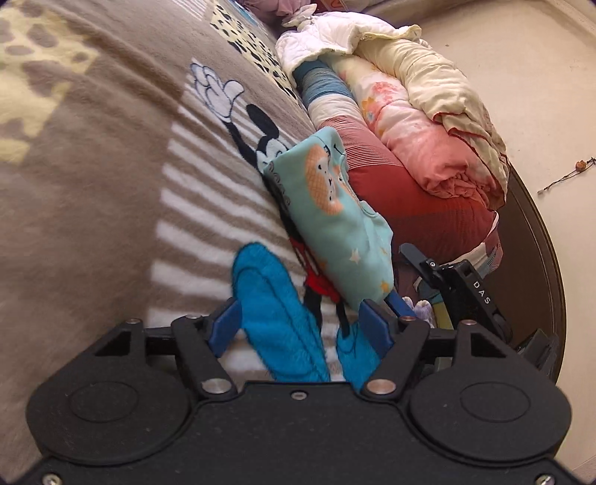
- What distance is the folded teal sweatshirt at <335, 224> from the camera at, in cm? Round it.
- Roughly 25 cm.
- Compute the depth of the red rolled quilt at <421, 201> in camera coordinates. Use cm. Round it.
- I'd estimate 45 cm.
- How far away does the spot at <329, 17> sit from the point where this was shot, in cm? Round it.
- I'd say 73 cm.
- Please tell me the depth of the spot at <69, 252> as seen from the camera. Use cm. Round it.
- About 8 cm.
